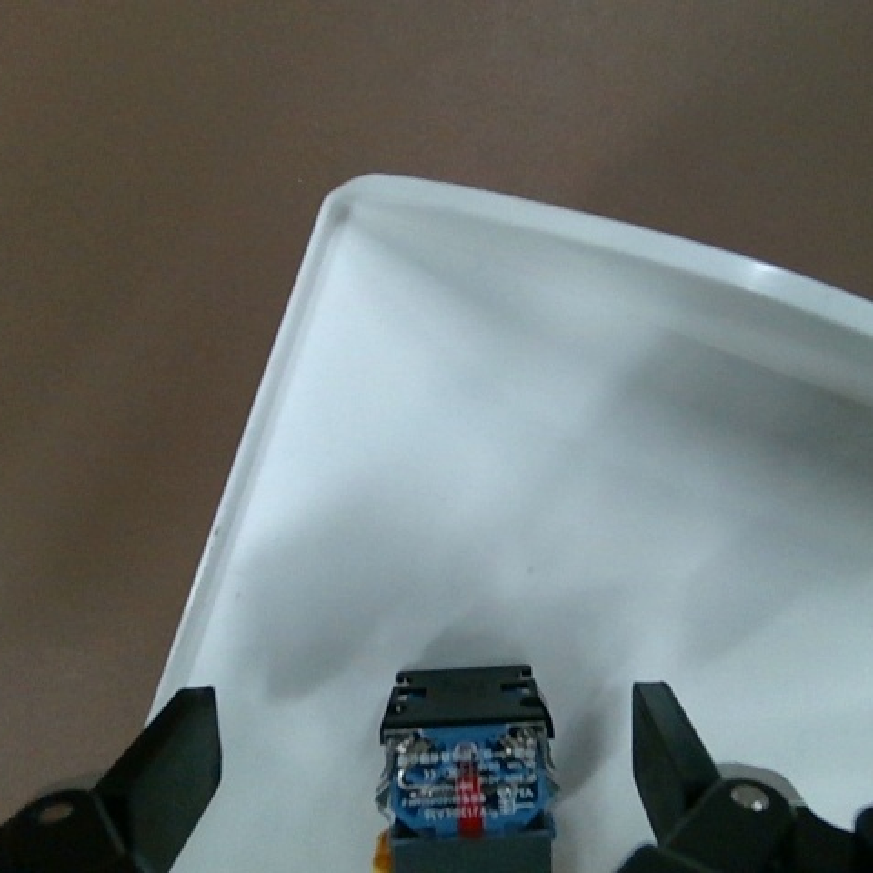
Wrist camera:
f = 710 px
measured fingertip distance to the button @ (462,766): 2 cm.
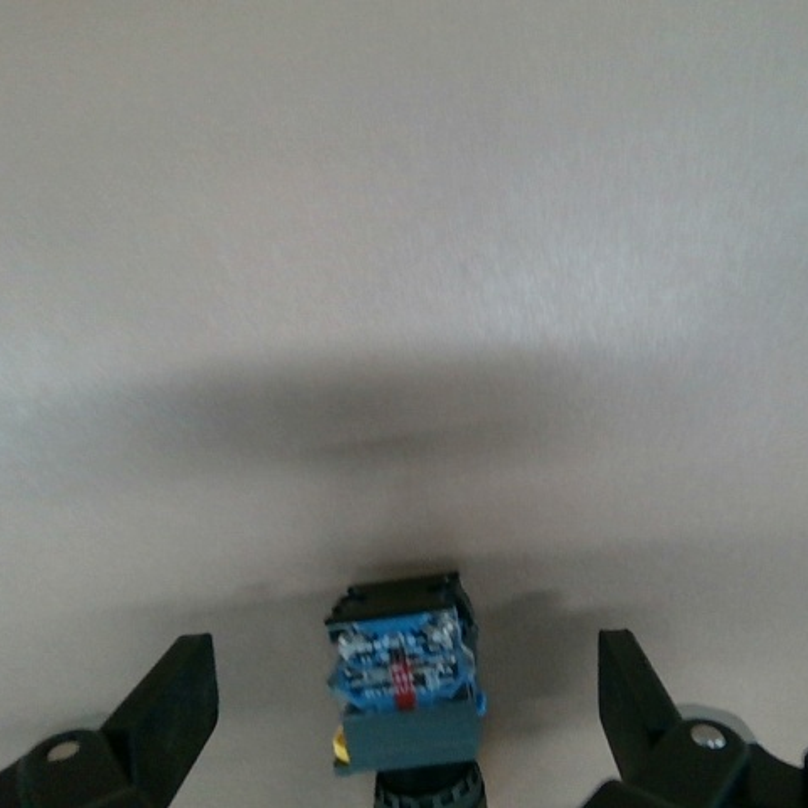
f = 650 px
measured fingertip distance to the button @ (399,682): 1 cm.
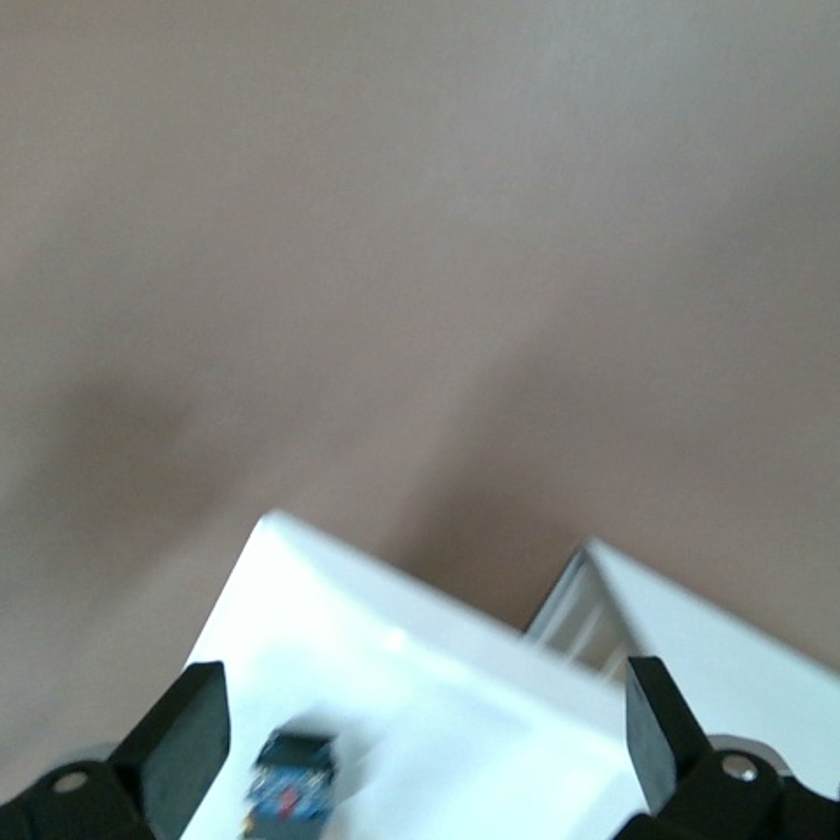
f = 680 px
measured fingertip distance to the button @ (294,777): 20 cm.
